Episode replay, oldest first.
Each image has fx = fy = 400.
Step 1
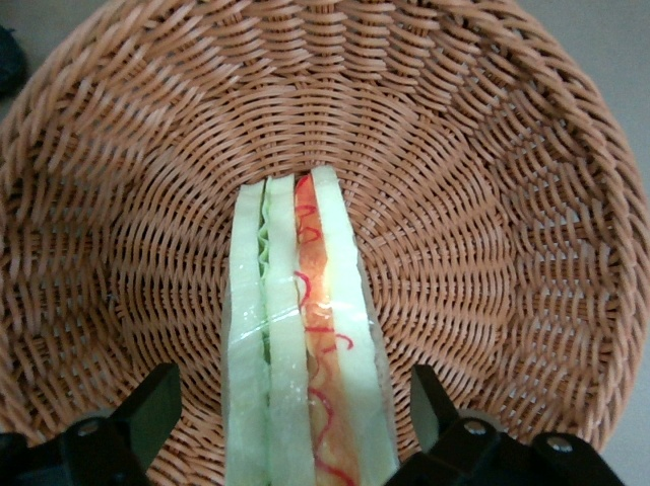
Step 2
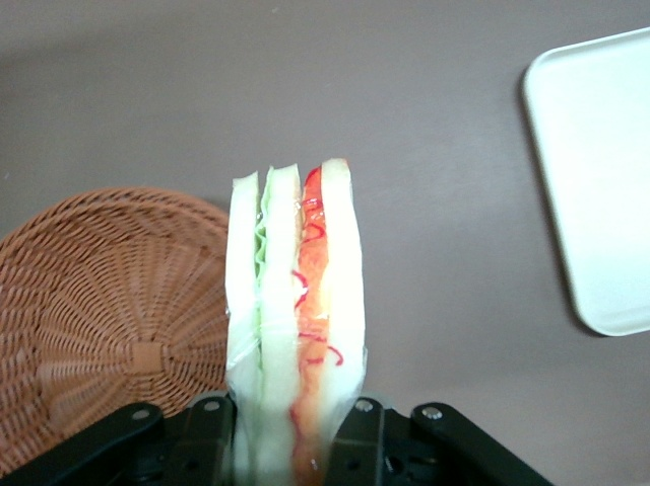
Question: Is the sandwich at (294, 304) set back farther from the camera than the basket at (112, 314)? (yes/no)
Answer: no

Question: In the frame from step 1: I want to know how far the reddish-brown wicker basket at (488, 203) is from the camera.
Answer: 207 mm

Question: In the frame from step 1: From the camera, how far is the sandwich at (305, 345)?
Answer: 132 mm

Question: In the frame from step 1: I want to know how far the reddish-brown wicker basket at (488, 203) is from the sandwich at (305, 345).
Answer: 131 mm

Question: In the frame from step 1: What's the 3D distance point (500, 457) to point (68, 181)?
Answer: 197 mm

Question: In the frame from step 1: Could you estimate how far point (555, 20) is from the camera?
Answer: 213 mm

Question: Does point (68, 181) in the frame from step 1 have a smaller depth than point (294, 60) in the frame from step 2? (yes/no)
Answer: yes

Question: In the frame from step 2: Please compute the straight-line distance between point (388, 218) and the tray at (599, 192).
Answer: 193 mm

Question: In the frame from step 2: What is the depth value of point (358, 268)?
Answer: 122 mm

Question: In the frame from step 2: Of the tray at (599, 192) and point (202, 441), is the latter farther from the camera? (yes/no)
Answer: no

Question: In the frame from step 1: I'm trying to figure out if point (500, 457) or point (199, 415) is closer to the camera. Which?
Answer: point (500, 457)

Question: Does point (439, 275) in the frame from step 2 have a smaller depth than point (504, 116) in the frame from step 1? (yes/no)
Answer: no

